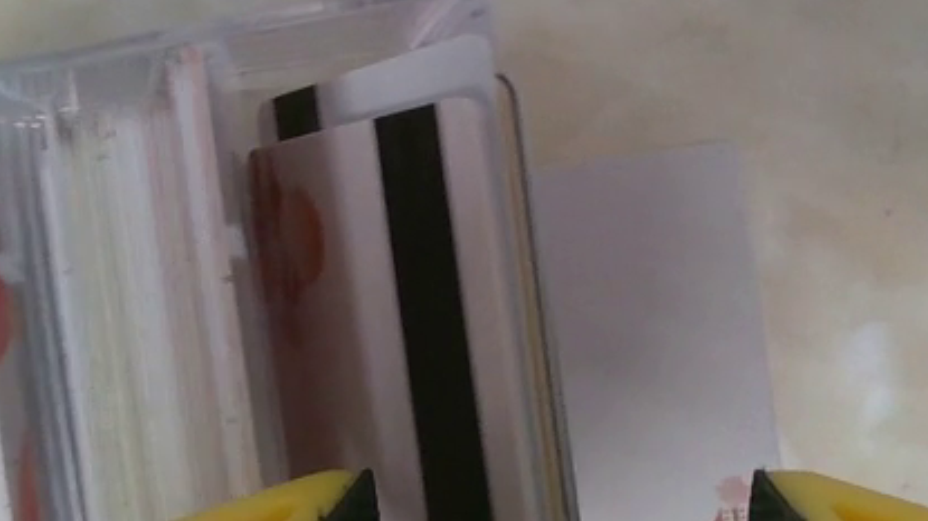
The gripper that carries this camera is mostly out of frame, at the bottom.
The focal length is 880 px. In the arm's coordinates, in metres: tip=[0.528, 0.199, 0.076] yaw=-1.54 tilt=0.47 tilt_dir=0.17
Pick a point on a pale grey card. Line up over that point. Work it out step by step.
Pale grey card: pixel (645, 251)
Spot straight below the gripper: (565, 514)
Gap right in the picture ≈ 0.011 m
Gap up in the picture ≈ 0.025 m
Picture right, in the arm's axes = (cos(yaw), sin(yaw)) = (cos(-1.54), sin(-1.54)) = (0.031, -1.000)
Picture up, in the arm's axes = (-sin(yaw), cos(yaw)) = (1.000, 0.031)
Move = gap right * picture right + gap up * picture up = 0.011 * (0.031, -1.000) + 0.025 * (1.000, 0.031) = (0.025, -0.010) m
Goal = tip + move = (0.528, 0.199) + (0.025, -0.010) = (0.553, 0.189) m
Length of the move = sqrt(0.025^2 + (-0.010)^2) = 0.027 m
Already lined up (within 0.02 m)? 0.027 >= 0.02, so no
